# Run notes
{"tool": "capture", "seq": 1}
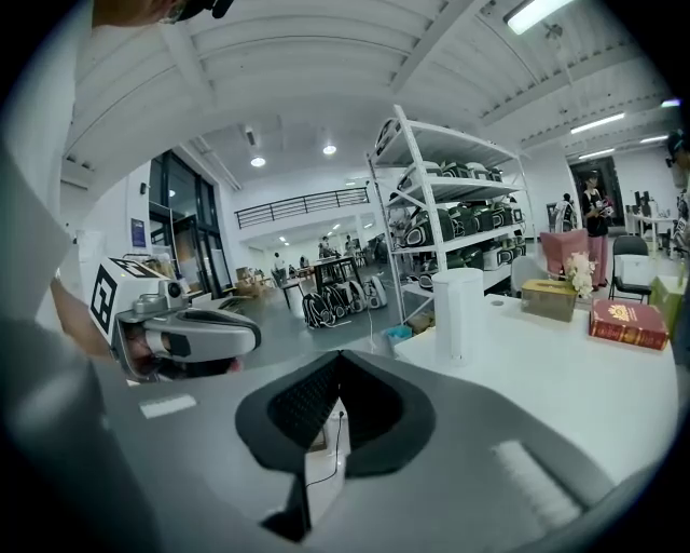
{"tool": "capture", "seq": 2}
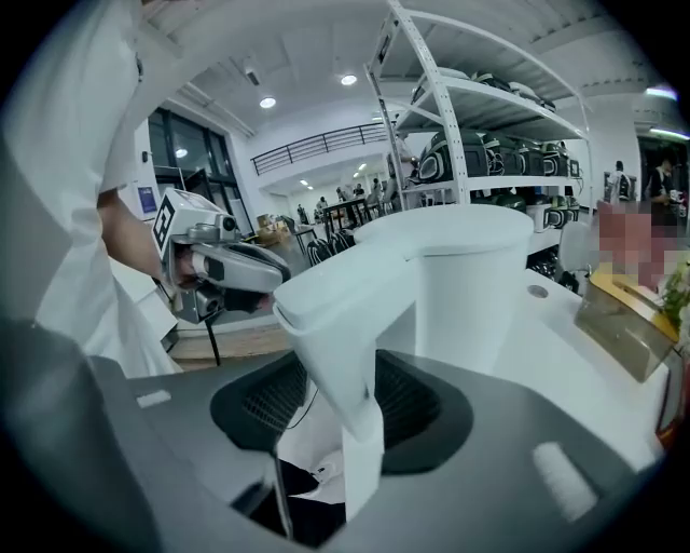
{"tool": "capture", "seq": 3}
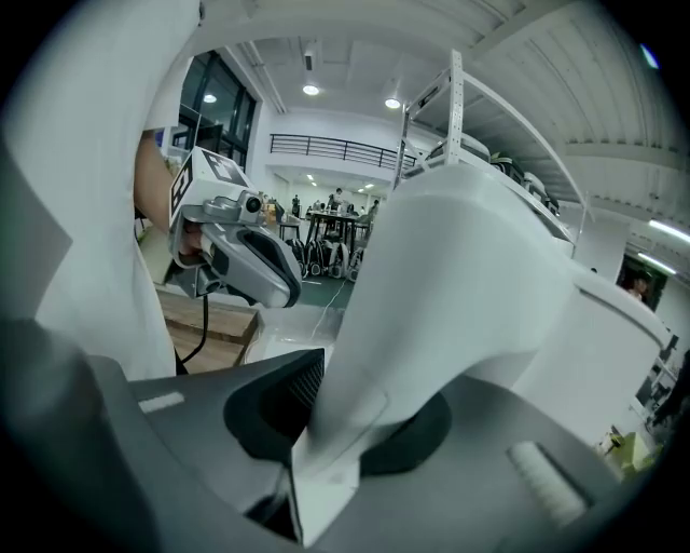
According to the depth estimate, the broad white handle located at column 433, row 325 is 0.06 m from the camera.
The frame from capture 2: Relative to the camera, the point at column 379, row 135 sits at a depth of 5.20 m.
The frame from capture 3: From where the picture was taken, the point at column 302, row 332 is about 1.41 m away.
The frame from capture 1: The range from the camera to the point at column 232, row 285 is 5.32 m.
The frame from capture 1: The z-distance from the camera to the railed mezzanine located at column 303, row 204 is 6.54 m.
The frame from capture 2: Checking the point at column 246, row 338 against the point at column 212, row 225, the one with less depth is the point at column 212, row 225.
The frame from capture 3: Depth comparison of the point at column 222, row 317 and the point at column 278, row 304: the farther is the point at column 222, row 317.
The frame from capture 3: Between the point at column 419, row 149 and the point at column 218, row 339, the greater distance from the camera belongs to the point at column 419, row 149.
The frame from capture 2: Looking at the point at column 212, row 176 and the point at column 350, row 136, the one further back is the point at column 350, row 136.
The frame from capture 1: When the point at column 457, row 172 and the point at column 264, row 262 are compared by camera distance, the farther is the point at column 264, row 262.
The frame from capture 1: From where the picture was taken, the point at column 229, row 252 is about 5.22 m away.
